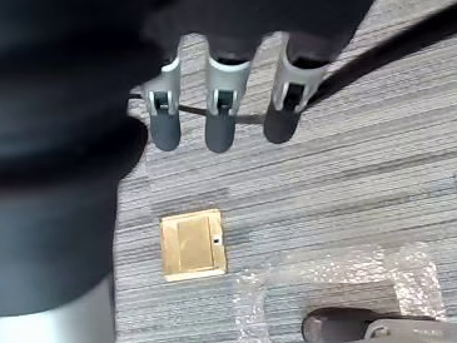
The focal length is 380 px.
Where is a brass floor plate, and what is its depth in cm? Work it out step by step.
Pixel: (190, 245)
Edge pixels: (189, 213), (195, 277)
Size in the image = √((195 − 189)² + (277 − 213)²) = 64 px
True size ≈ 11.4 cm
Distance = focal length × true size ÷ size in the image = 380 × 11.4 ÷ 64 = 67.7 cm
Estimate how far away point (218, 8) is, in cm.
6.7
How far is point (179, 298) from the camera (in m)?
0.666
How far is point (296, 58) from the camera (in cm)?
11.6
